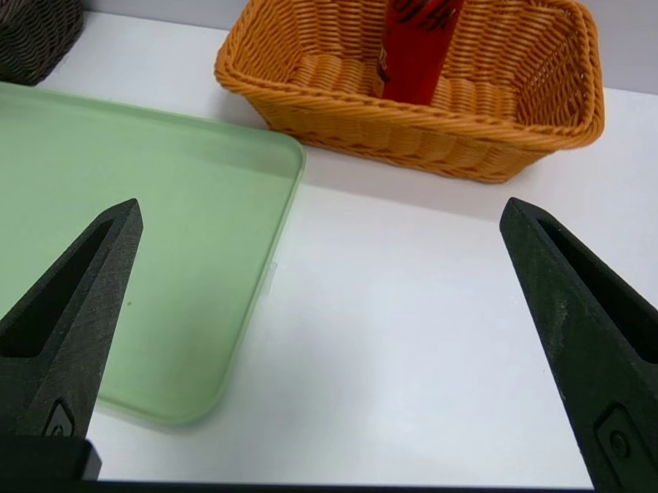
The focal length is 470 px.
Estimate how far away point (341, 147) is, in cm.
42.7
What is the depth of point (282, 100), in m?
0.355
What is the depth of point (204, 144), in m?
0.446
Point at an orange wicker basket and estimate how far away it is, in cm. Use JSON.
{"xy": [516, 110], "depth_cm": 44.7}
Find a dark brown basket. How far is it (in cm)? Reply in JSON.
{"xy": [8, 43], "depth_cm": 45.0}
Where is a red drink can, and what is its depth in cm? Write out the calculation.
Pixel: (402, 65)
Endpoints: (385, 25), (451, 39)
Size in pixels = √((451 − 385)² + (39 − 25)²) = 67 px
Real size ≈ 5.2 cm
Depth = focal length × real size ÷ size in pixels = 470 × 5.2 ÷ 67 = 36.5 cm
